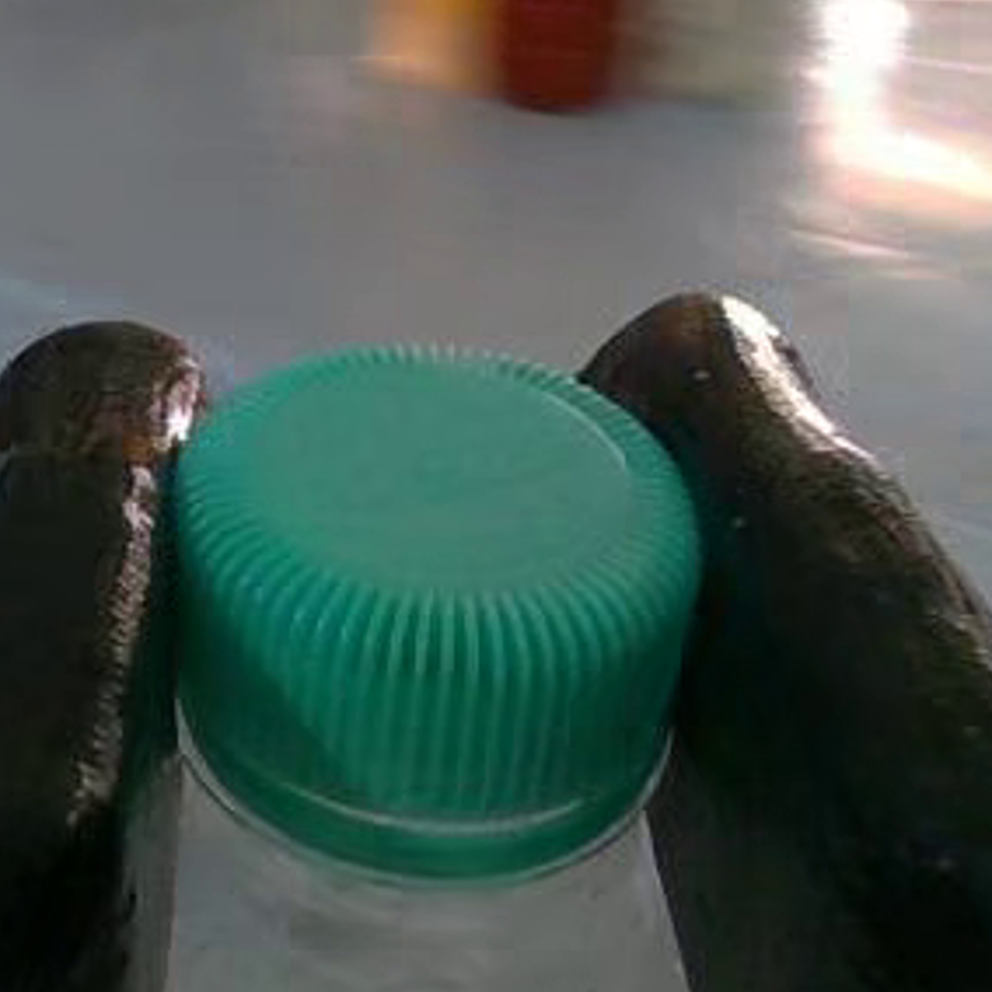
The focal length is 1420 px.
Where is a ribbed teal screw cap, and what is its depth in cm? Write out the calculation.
Location: (434, 546)
Edges: (183, 614), (689, 614)
Span in pixels = 689 - 183 = 506 px
True span ~ 2.6 cm
Distance from the camera = focal length * true span / span in pixels = 1420 * 2.6 / 506 = 7.3 cm
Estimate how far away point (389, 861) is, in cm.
7.2
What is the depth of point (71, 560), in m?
0.07
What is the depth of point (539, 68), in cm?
56.3
